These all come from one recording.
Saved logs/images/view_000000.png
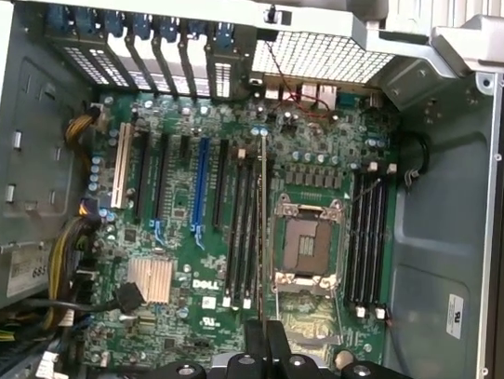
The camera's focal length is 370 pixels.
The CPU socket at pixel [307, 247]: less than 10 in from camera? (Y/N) N
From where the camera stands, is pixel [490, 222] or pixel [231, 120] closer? pixel [490, 222]
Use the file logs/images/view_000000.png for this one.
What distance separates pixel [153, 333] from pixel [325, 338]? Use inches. 7.0
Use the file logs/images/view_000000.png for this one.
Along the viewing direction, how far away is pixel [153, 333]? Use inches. 14.4
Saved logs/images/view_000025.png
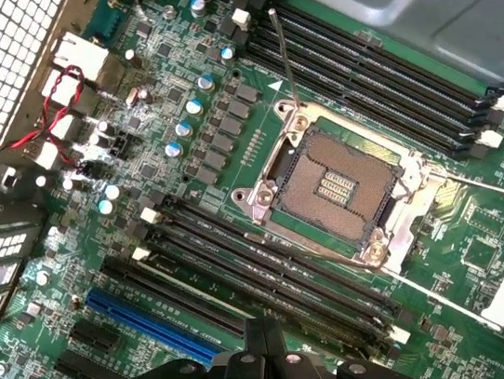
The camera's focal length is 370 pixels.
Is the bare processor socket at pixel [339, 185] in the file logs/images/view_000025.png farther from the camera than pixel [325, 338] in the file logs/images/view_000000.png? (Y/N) N
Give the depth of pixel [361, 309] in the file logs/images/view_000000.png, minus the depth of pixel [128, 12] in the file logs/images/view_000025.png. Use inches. 6.3
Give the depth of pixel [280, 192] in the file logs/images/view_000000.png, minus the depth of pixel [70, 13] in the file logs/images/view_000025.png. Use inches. 8.3
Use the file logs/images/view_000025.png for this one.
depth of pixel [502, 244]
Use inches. 8.5
